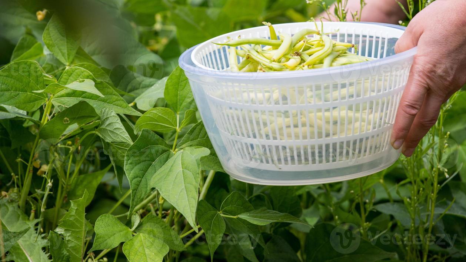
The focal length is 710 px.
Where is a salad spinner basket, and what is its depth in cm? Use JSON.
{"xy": [302, 108], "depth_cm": 66.9}
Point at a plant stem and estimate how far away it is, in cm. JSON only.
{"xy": [30, 160], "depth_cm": 74.7}
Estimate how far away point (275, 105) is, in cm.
67.0
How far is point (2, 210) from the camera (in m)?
0.754
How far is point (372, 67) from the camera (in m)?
0.661
